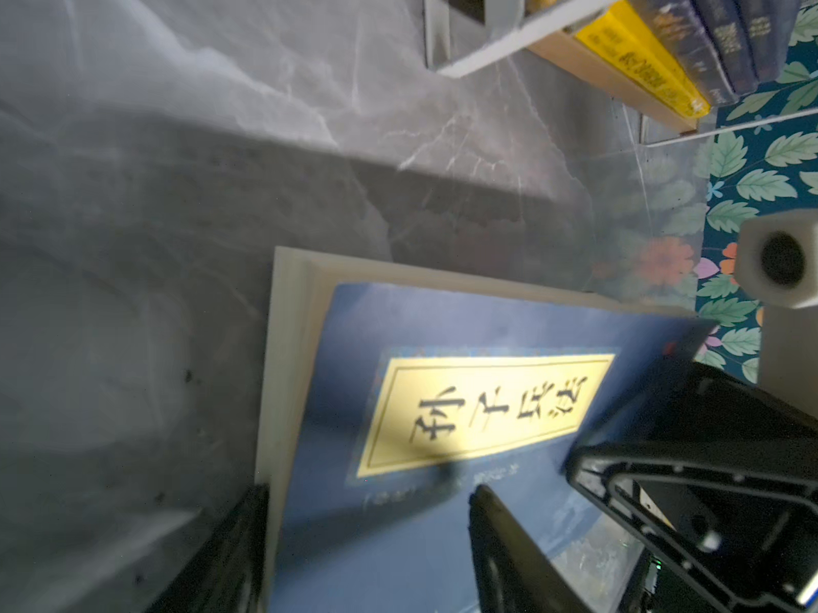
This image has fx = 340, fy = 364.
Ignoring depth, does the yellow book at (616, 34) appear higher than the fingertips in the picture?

yes

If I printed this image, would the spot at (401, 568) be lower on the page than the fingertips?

yes

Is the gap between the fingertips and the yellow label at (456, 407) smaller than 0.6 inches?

no

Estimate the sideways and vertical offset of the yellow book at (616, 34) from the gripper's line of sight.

right 3.3 inches, up 4.5 inches

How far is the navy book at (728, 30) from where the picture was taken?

5.1 inches

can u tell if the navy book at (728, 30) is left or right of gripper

right

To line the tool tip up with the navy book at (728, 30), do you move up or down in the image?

up

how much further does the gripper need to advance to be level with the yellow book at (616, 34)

3.2 inches

